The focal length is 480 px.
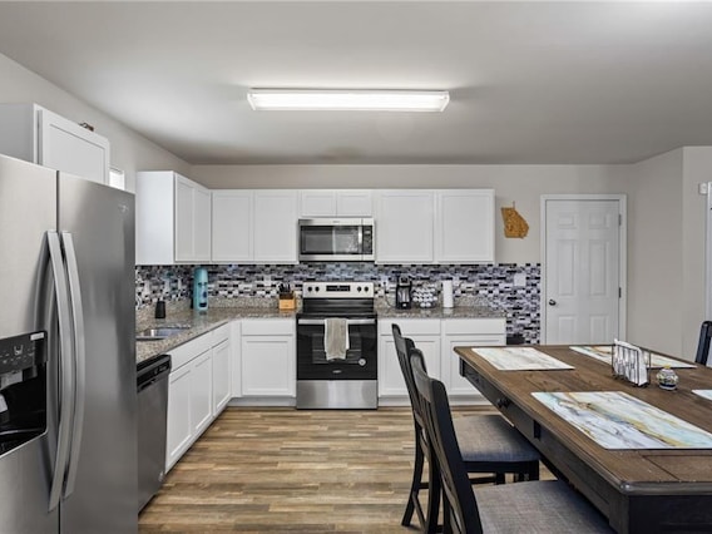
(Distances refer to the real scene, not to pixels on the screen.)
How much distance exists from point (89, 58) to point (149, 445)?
2.04 m

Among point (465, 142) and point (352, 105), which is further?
point (465, 142)

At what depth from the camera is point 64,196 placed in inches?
62.9

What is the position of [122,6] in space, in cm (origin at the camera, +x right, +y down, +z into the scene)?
(-95, -105, 192)

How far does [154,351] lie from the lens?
8.52 feet

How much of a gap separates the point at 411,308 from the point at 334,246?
104cm

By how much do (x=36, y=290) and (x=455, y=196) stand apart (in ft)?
12.9

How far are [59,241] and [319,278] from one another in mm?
3577

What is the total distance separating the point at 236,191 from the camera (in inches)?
187

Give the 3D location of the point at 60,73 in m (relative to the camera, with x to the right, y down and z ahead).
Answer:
(-1.61, -1.06, 2.58)

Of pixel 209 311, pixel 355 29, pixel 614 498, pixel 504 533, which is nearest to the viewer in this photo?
pixel 614 498

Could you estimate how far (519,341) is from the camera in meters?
4.90

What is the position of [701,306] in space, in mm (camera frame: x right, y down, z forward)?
(3203, 366, 4485)

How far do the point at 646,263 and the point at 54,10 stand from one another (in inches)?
210

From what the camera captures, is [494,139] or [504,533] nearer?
[504,533]

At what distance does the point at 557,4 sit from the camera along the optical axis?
1.92m

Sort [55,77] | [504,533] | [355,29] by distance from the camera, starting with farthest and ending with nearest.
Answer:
[55,77] → [355,29] → [504,533]

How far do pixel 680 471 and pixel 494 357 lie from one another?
132cm

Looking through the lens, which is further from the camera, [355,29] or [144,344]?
[144,344]

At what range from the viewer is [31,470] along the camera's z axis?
1.45m

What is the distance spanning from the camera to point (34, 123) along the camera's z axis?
1864 mm

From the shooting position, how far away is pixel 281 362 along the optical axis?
14.5 feet

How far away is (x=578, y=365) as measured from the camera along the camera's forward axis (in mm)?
2306
